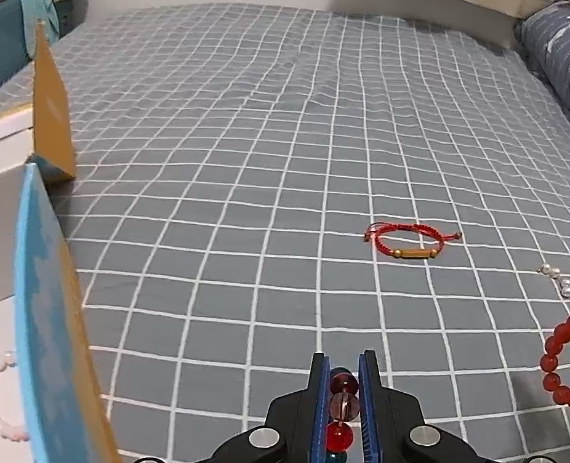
### Determine whether the surface at (72, 33) or the surface at (42, 246) is closer to the camera. Tell me briefly.
Going with the surface at (42, 246).

### Work out how far the surface at (427, 443) is from the camera's viewpoint. Roughly is fine. Tell me briefly.
Roughly 6 cm.

### what is distance of the surface at (377, 80) to the camera
Roughly is fine. Tell me briefly.
Roughly 73 cm.

### The surface at (402, 334) is how far from the camera? Roughly is fine. Tell me briefly.
Estimated at 27 cm.

